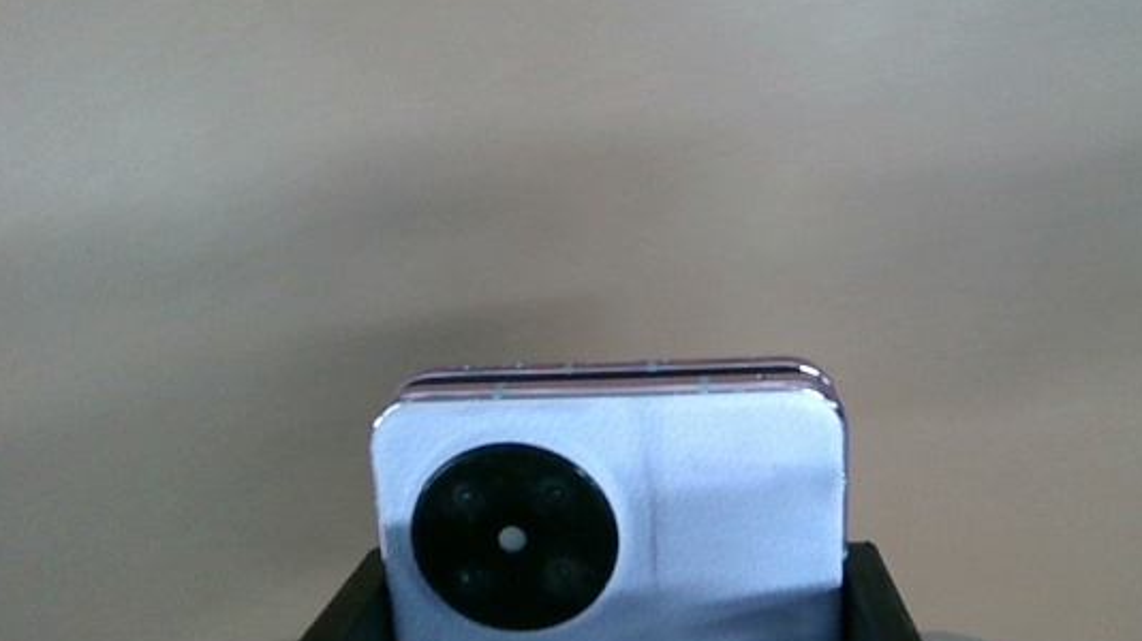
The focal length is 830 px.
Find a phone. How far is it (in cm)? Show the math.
Position in the image: (610, 573)
Opposite edges: (386, 567), (841, 567)
Size in the image = 841 - 386 = 455 px
True size ≈ 7.3 cm
Depth = focal length * true size / size in the image = 830 * 7.3 / 455 = 13.3 cm
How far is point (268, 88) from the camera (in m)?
0.287
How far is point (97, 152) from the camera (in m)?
0.290
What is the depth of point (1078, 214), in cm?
30.5
